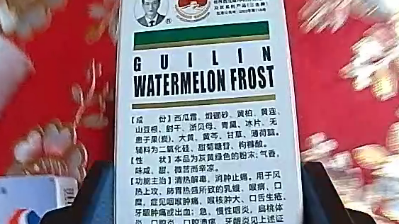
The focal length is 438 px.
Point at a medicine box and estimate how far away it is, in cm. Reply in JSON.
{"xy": [212, 141], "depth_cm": 11.2}
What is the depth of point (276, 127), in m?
0.112
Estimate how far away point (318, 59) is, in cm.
18.0
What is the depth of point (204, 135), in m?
0.113
